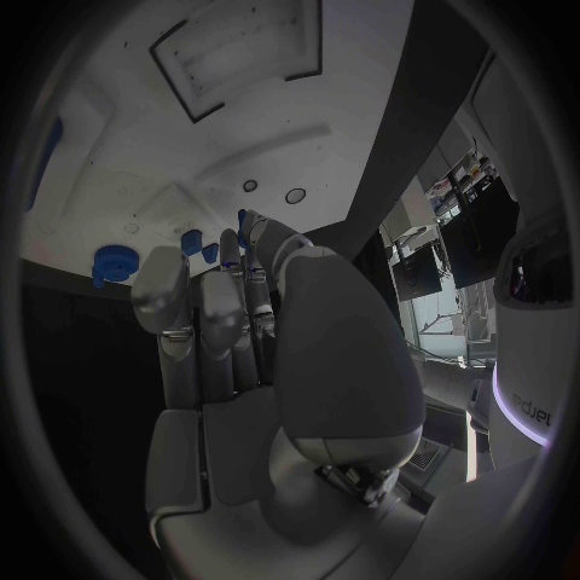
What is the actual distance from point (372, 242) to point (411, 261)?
48.9 cm

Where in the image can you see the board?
[181, 134]

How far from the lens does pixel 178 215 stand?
0.130 m

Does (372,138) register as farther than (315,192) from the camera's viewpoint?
No

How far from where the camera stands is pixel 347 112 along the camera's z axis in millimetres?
86

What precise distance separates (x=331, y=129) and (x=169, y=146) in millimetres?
116

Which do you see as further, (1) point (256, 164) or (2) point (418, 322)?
(2) point (418, 322)

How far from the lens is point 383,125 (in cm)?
9.7

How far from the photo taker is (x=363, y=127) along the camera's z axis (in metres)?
0.099

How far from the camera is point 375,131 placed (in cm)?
10.3

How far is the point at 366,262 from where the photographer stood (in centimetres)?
132.1

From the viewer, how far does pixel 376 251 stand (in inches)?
52.86

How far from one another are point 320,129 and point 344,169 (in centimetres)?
5.9

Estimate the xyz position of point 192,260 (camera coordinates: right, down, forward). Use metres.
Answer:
(-0.141, -0.035, 0.222)

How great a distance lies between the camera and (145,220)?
0.115 metres

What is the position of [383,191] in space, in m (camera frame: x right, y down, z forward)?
(0.144, -0.115, 0.199)

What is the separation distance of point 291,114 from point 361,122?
5.9 centimetres

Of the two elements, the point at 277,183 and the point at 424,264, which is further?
the point at 424,264
